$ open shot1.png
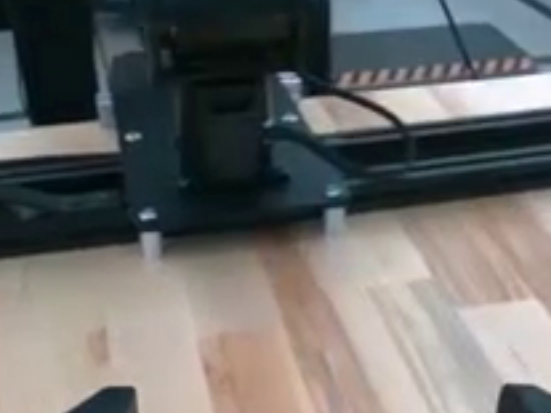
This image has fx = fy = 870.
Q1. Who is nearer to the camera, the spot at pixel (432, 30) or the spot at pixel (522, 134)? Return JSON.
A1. {"result": "spot at pixel (522, 134)"}

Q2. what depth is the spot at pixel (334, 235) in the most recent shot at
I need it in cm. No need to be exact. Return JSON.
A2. {"result_cm": 50}

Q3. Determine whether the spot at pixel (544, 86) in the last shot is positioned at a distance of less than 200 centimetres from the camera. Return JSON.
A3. {"result": true}

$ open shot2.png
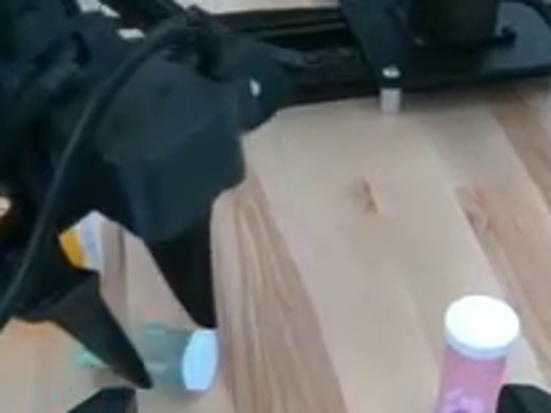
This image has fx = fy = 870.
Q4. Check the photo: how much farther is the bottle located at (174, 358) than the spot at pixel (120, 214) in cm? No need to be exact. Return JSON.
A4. {"result_cm": 11}

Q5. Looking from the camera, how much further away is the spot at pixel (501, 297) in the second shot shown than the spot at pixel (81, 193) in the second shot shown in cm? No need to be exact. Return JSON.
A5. {"result_cm": 13}

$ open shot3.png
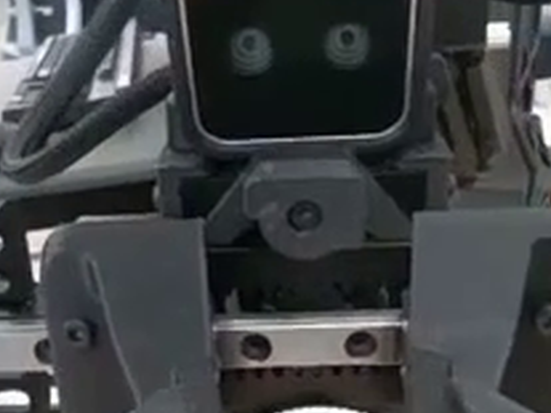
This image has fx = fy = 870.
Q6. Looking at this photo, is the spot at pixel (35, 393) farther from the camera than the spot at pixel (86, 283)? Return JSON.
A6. {"result": true}

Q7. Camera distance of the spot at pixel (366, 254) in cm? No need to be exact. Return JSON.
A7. {"result_cm": 17}

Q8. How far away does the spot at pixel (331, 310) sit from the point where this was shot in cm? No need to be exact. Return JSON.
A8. {"result_cm": 17}

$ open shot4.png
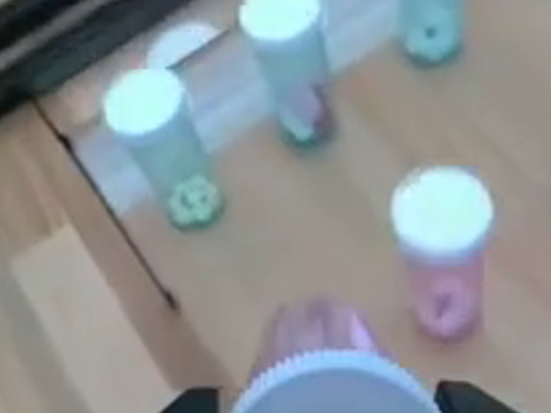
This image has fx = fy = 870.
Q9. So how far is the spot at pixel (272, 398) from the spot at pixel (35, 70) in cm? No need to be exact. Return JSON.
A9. {"result_cm": 51}

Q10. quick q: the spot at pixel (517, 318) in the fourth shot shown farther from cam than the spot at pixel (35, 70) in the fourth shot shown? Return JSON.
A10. {"result": false}

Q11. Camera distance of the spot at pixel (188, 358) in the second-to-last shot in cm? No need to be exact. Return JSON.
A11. {"result_cm": 14}

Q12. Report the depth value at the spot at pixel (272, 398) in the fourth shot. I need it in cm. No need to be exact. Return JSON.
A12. {"result_cm": 9}

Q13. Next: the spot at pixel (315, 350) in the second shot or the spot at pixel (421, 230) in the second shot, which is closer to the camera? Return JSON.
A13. {"result": "spot at pixel (315, 350) in the second shot"}

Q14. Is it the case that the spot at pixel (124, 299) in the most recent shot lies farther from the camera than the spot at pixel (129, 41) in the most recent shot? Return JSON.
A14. {"result": false}

